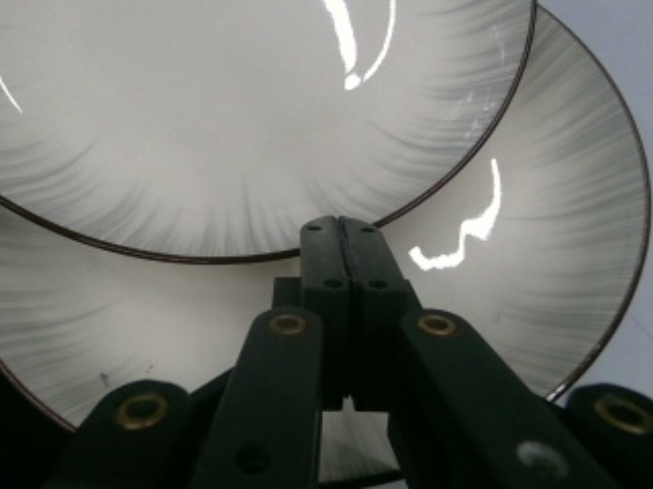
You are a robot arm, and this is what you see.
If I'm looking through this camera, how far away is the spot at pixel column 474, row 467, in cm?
5.0 cm.
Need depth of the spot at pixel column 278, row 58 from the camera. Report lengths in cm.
16.5 cm.
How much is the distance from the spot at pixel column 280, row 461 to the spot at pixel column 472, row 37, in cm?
14.5 cm.
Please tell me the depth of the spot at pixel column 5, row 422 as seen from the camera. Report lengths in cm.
19.4 cm.
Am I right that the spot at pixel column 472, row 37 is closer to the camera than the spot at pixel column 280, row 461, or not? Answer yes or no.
No.
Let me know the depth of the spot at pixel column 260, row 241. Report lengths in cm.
13.0 cm.
